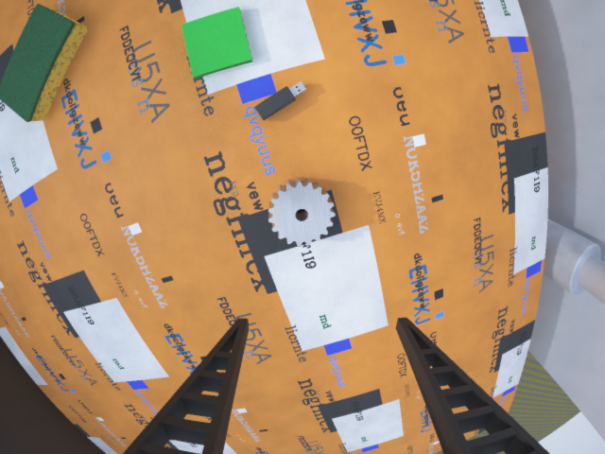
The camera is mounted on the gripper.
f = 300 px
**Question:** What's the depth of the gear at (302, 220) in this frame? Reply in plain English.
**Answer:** That's 9.9 in.

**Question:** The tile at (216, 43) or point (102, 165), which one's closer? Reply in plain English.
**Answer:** That would be the tile at (216, 43).

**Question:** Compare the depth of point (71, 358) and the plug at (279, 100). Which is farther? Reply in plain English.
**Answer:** Point (71, 358) is further away.

